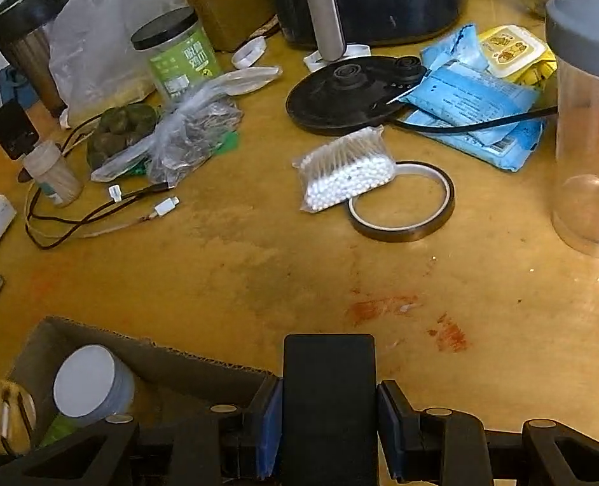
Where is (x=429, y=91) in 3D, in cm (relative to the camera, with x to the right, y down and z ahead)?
(11.9, -14.4, 42.2)

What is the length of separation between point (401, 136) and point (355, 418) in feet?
1.180

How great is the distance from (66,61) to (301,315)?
0.577m

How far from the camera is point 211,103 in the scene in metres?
0.550

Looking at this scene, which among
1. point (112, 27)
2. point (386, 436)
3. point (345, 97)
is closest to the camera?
point (386, 436)

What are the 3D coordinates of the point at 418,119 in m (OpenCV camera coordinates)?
(0.111, -0.119, 0.438)

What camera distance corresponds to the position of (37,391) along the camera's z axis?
1.033 feet

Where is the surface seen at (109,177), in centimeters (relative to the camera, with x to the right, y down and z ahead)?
(-22.2, -8.0, 53.0)

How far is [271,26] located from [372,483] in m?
0.738

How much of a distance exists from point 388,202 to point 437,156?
0.225ft

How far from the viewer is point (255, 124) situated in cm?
54.0

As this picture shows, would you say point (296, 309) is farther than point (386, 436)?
Yes

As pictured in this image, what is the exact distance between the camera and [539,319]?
0.279 m

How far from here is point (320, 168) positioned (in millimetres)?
401

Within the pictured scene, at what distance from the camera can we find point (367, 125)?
1.479ft

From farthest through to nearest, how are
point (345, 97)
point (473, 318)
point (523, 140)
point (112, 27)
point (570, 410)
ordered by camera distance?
point (112, 27)
point (345, 97)
point (523, 140)
point (473, 318)
point (570, 410)

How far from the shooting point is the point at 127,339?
0.910ft

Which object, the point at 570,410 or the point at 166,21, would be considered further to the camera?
the point at 166,21

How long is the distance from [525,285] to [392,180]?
5.93 inches

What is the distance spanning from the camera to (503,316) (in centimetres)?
29.0

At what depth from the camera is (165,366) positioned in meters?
0.288

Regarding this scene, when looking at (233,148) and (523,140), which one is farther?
(233,148)

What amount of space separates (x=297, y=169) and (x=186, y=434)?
0.382 meters
